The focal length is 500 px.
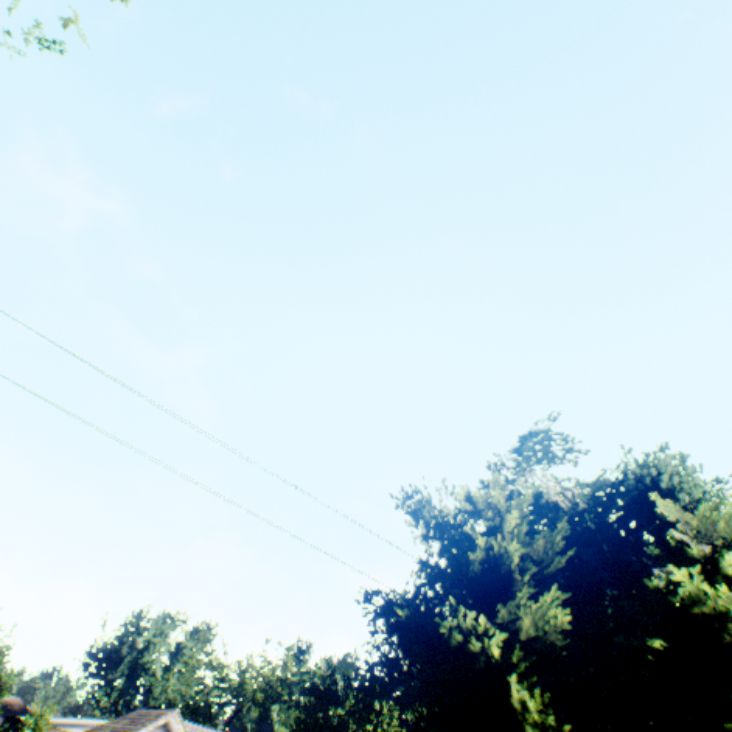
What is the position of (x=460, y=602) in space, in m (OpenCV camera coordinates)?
(1.84, 4.53, 9.64)

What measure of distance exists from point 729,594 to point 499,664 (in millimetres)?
4021

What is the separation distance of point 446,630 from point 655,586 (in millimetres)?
3407

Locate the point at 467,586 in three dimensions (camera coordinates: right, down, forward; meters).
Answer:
(2.04, 4.41, 10.04)

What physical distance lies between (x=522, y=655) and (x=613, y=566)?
5.50 m

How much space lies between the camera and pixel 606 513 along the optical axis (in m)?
13.0

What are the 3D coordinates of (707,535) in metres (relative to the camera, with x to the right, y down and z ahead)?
(5.37, 2.64, 7.80)

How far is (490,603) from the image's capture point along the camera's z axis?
9.64m

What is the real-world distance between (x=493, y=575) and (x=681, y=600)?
3.79m

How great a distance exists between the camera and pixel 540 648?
29.8ft

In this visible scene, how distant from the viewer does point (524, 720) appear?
8017 millimetres

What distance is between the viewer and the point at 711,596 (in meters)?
6.55

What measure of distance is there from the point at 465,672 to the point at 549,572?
8.79 ft

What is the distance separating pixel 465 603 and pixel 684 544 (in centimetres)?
444

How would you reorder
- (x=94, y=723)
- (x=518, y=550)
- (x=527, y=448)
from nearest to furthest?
(x=518, y=550)
(x=527, y=448)
(x=94, y=723)

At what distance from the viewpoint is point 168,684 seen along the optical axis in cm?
7863

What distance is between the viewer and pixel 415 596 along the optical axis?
1383 cm

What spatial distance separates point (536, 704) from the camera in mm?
7718

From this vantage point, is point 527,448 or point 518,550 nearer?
point 518,550

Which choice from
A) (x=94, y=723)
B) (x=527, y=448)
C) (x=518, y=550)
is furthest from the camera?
(x=94, y=723)

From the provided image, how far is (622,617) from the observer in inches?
462
